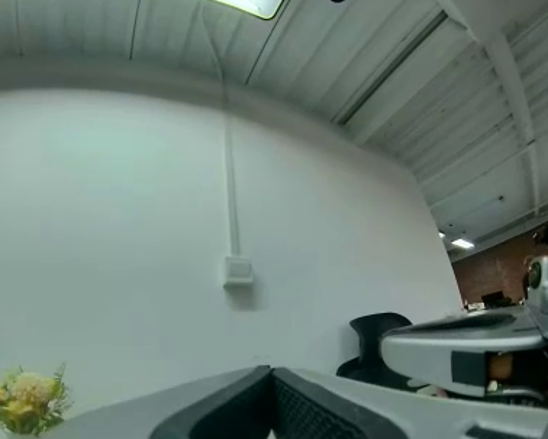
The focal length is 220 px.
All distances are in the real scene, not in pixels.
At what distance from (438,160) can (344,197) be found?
1.822 metres

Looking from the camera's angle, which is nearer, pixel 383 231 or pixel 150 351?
pixel 150 351

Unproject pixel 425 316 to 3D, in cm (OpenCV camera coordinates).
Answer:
(89.0, 52.9, 103.3)

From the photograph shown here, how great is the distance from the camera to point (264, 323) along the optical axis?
627mm

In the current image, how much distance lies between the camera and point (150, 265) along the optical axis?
57.1cm

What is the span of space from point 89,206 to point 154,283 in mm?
337

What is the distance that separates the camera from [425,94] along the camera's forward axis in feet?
4.963

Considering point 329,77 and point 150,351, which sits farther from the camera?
point 329,77

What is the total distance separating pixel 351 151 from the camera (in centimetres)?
159.0

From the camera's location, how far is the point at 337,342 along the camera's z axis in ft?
2.295

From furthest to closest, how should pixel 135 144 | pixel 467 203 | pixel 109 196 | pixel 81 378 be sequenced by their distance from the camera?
1. pixel 467 203
2. pixel 135 144
3. pixel 109 196
4. pixel 81 378

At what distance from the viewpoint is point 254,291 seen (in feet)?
2.201

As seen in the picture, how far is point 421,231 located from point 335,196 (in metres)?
0.900

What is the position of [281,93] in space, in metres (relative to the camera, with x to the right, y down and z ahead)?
(0.059, -0.938, 1.562)

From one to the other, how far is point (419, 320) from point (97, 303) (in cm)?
142.9

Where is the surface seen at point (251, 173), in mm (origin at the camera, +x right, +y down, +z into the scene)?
(-97, -204, 961)

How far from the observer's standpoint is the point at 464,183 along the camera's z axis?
2.463 meters

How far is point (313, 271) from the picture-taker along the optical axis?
824 millimetres

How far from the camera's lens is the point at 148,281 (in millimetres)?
546

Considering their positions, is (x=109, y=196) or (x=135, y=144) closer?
(x=109, y=196)

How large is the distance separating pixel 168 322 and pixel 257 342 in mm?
267

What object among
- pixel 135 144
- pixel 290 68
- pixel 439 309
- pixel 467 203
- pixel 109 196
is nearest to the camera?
pixel 109 196

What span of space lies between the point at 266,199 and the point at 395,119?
1589 mm
